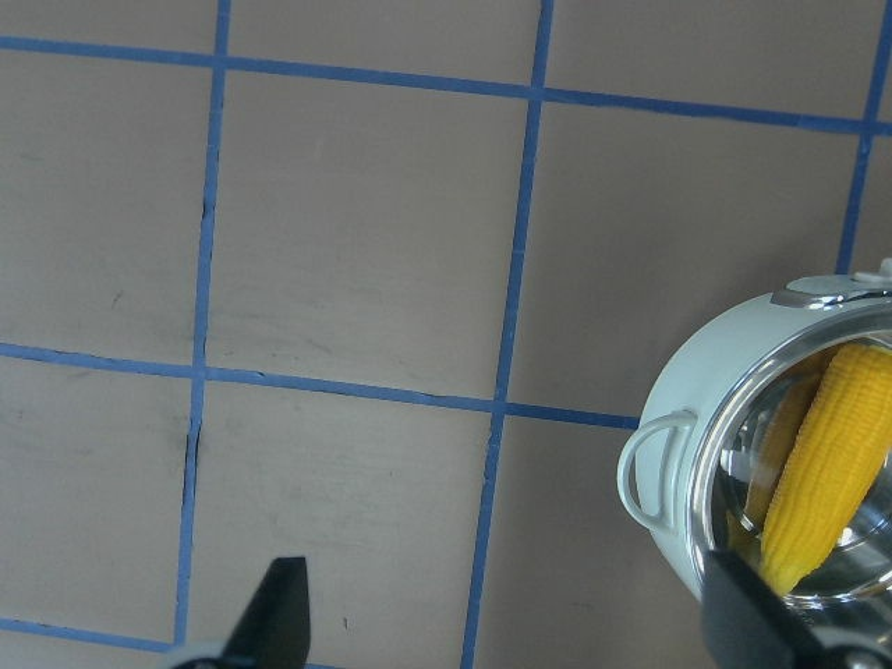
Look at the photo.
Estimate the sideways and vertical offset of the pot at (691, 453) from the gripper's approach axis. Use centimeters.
13 cm right, then 3 cm down
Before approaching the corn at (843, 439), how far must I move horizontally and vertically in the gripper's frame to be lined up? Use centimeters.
23 cm right, then 3 cm down
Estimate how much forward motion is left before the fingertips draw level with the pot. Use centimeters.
20 cm
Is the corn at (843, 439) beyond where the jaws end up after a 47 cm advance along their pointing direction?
nope
